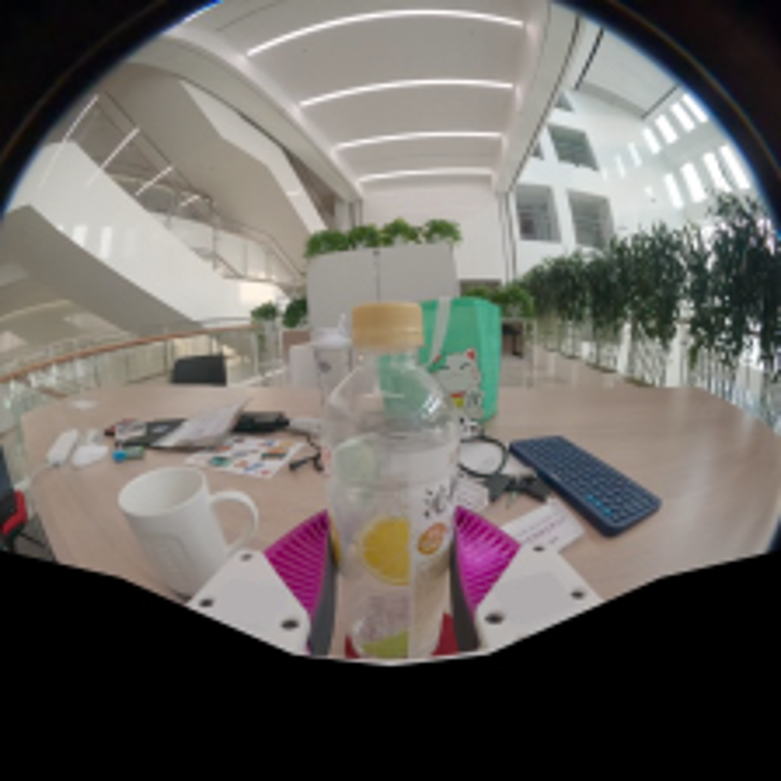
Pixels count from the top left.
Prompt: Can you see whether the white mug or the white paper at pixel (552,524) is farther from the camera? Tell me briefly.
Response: The white paper is more distant.

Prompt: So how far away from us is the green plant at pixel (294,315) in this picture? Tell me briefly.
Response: Estimated at 342.0 cm.

